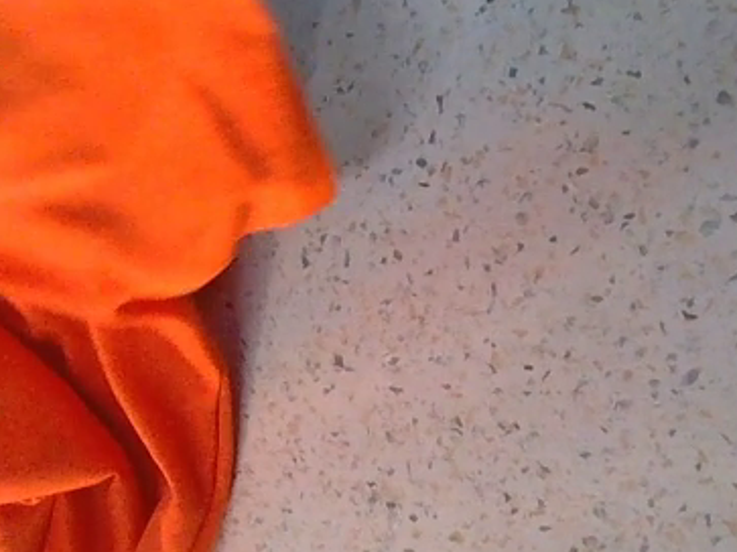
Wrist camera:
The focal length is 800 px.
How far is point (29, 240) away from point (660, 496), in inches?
6.2 inches

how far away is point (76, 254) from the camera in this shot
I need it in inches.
8.0 inches

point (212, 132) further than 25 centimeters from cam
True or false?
false

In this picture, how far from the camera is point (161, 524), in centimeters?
24.7 centimeters

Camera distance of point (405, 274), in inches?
8.2 inches

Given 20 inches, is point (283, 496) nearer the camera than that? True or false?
true

